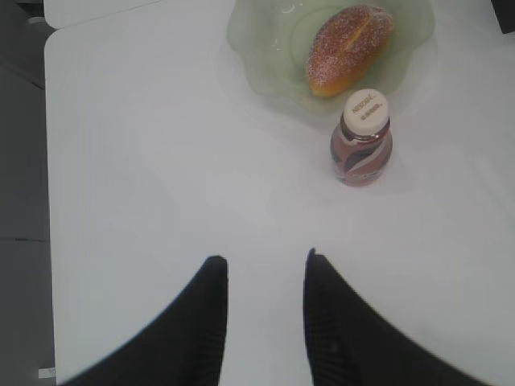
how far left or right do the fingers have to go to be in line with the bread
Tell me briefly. From here, 92 mm to the right.
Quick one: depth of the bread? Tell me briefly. Looks like 406 mm.
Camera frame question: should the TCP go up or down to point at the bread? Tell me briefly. The gripper should go up.
